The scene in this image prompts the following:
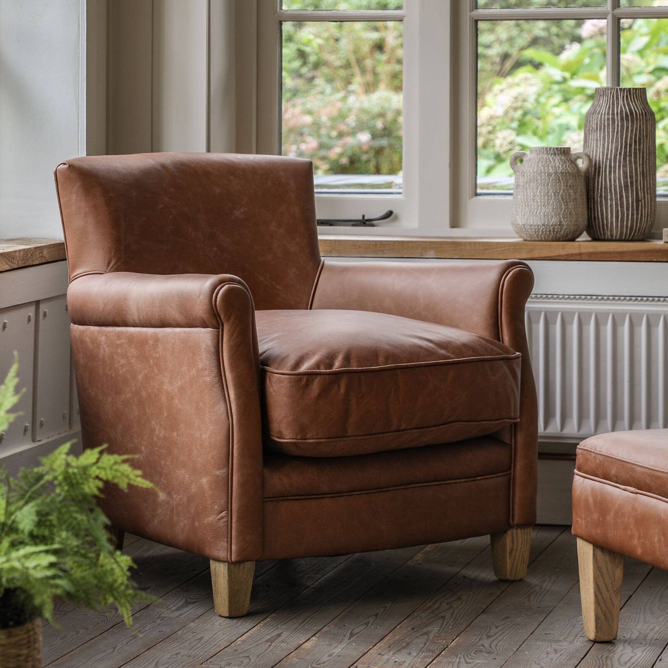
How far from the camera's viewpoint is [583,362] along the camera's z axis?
4855mm

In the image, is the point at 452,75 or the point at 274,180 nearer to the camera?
the point at 274,180

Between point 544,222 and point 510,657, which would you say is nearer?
point 510,657

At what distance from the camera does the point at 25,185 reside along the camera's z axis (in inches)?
189

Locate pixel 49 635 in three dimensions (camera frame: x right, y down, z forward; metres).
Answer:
(-0.52, 0.55, 3.32)

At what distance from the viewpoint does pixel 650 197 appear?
4.93 metres

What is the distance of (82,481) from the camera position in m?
1.63

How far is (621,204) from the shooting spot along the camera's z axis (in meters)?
4.90

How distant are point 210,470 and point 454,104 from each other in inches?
95.2

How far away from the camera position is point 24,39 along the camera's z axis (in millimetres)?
4723

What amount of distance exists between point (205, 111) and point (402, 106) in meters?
0.66

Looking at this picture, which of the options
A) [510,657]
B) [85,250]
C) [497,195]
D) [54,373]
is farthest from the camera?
[497,195]

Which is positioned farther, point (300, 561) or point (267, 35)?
point (267, 35)

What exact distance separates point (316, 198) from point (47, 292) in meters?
1.37

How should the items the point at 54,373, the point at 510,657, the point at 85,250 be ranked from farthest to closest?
the point at 54,373 > the point at 85,250 > the point at 510,657

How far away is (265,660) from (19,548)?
1.66 meters

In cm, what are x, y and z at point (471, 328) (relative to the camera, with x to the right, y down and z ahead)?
(29, -1, 388)

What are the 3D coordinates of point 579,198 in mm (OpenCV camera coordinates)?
(659, -362, 4871)

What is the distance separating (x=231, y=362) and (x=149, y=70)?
2.21 m

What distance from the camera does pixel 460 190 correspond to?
18.1 ft

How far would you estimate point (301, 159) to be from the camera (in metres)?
4.78

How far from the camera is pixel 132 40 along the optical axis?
5234 millimetres

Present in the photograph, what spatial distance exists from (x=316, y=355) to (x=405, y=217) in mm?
2294
